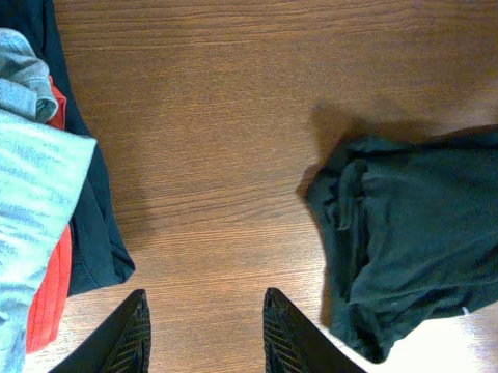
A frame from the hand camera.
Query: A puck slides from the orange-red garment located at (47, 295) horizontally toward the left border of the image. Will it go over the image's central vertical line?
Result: no
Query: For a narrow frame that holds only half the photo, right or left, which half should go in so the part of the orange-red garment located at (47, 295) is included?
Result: left
